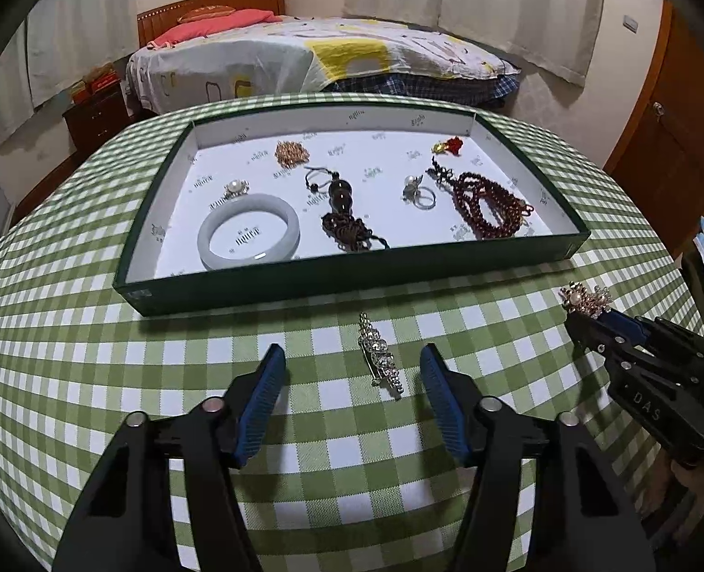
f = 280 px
1. The bed at (308,58) further away than the silver rhinestone brooch at (382,356)?
Yes.
2. The green tray at (354,277) further away than the spot at (345,183)?
No.
3. The spot at (272,483) further away than the spot at (447,68)?
No.
4. The spot at (589,242) further away than the spot at (586,372)?
Yes.
5. How far away from the viewer does the spot at (319,268) sit?
Approximately 0.132 m.
6. Would the spot at (133,250) be more than 0.2 m from the camera in this shot?
No.
7. How far would I have to move to get from the spot at (272,483) to the bed at (308,58) in a straight line?
Approximately 0.554 m.
